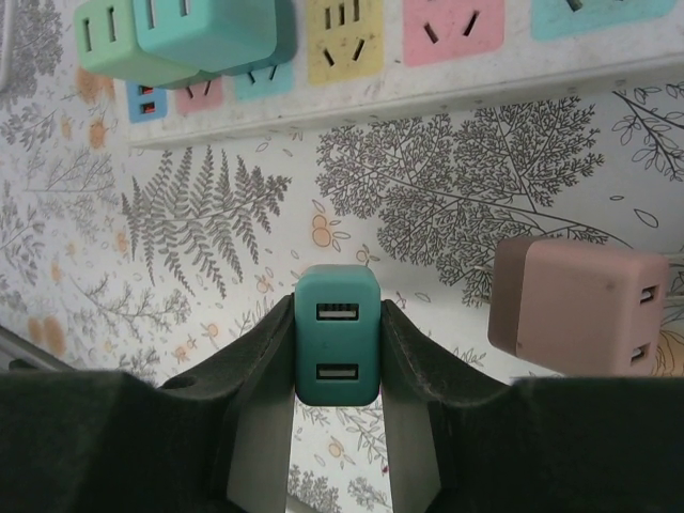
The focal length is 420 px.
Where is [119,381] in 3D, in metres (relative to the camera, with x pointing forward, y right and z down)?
(0.035, -0.019, 0.011)

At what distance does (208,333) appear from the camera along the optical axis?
0.27m

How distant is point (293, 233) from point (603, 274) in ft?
0.48

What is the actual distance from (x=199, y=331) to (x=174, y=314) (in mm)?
26

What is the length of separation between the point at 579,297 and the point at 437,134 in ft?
0.29

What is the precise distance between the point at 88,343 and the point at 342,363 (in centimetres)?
33.2

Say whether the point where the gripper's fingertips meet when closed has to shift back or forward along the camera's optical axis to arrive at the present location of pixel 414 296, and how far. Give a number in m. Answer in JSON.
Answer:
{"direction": "forward", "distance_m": 0.043}

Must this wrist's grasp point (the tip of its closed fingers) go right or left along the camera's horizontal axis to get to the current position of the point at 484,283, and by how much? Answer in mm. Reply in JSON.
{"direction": "right", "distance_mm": 60}

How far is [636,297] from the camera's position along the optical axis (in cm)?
11.4

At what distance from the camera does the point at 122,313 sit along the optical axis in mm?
327

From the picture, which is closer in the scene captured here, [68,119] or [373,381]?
[373,381]

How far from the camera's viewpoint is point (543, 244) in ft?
0.45

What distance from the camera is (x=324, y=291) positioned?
0.13m

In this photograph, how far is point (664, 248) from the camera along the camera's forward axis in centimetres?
14.0

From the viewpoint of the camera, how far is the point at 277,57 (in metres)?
0.17

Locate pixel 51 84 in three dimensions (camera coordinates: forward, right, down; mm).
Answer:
(334, -235, -136)

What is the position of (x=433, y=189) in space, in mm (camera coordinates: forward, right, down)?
(180, 38, -28)

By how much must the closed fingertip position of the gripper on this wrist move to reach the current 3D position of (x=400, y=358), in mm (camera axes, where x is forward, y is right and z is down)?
(-57, 14, 4)

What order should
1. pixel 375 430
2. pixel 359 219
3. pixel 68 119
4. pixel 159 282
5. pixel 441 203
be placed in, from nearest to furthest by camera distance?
pixel 375 430 → pixel 441 203 → pixel 359 219 → pixel 159 282 → pixel 68 119

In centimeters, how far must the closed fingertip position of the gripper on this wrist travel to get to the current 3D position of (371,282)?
2.7

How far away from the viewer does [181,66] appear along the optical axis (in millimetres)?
173

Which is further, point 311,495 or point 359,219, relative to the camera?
point 311,495

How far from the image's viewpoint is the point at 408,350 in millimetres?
96

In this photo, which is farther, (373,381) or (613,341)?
(613,341)

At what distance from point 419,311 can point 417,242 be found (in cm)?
3.2

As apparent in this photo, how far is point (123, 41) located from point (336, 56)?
0.263ft

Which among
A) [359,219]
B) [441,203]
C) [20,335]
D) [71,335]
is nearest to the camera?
[441,203]
